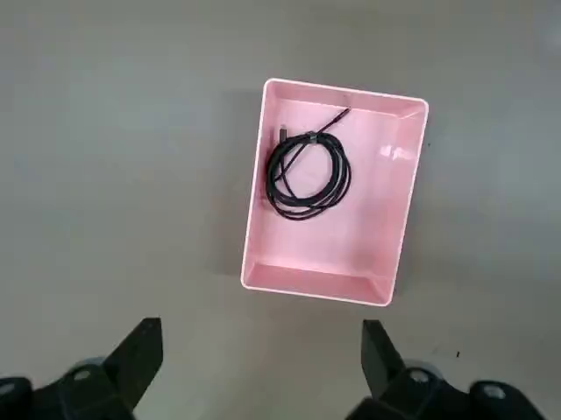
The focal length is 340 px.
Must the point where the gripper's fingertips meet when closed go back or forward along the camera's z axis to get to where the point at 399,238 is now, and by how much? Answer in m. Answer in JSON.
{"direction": "forward", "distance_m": 0.387}

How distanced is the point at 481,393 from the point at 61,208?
28.07 inches

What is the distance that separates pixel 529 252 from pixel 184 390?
2.359ft

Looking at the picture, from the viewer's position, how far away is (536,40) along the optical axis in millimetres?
560

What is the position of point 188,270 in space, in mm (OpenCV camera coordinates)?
(-176, 106, 643)

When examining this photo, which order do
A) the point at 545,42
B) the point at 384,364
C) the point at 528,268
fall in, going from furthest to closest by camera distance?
the point at 528,268 > the point at 545,42 > the point at 384,364

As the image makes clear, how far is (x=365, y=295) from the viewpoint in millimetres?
577

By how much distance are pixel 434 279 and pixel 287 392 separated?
36.6 cm

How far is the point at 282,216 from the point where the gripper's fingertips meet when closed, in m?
0.467

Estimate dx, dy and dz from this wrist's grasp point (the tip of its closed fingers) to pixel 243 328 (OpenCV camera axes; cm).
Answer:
(-6.7, 17.1, 50.5)

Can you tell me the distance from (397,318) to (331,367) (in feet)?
0.531

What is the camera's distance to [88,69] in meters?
0.585

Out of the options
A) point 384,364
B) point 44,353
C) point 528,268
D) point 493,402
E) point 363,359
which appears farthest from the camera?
point 44,353

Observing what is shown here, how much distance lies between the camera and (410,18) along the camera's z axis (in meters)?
0.560

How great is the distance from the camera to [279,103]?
58.7 centimetres

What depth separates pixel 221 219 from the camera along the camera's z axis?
0.626m

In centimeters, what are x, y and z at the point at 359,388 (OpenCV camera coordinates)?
(15.6, 34.7, 67.6)

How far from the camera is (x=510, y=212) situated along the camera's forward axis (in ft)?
2.002

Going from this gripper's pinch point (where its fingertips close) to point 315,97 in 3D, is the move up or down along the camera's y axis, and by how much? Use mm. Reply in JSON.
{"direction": "up", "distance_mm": 240}

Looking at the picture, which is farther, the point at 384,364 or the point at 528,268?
the point at 528,268

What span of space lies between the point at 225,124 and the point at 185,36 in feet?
0.527

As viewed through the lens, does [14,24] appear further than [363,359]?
Yes

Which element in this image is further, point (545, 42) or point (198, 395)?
point (198, 395)

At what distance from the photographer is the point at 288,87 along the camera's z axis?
0.507 meters

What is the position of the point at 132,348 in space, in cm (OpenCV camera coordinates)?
(-5.0, 4.5, 11.4)

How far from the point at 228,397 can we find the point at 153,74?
24.94 inches

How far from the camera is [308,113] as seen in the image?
590mm
